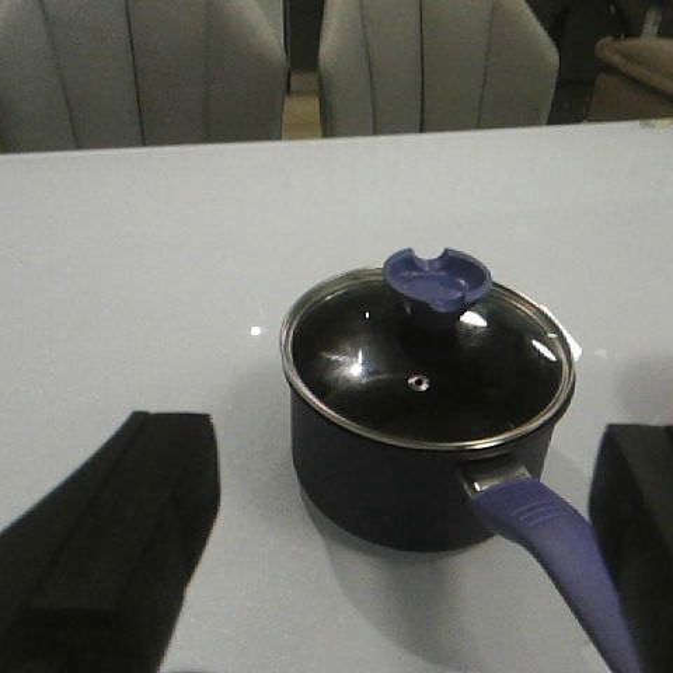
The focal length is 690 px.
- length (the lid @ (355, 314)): 16.5 cm.
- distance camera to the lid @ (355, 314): 41.8 cm.
